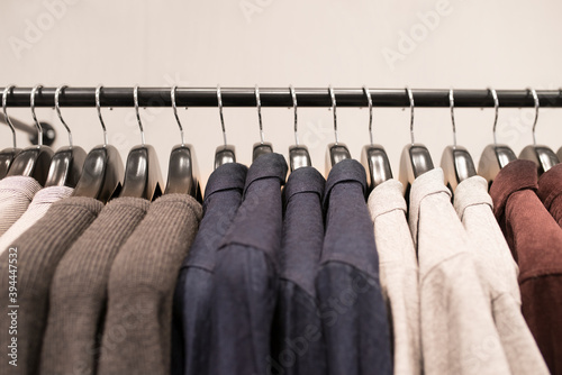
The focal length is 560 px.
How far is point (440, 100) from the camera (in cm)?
84.8
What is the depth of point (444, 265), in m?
0.612
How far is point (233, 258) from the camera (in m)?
0.574
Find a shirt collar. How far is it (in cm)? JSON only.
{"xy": [424, 191], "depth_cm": 70.5}
